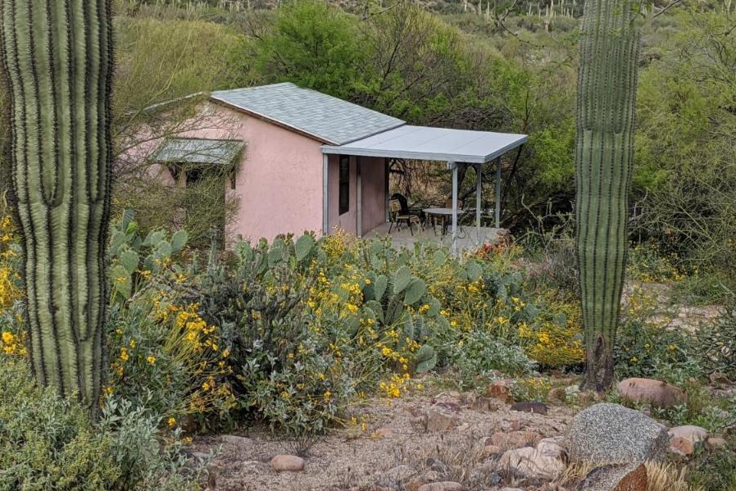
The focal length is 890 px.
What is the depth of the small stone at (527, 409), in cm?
660.9
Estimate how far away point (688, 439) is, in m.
5.680
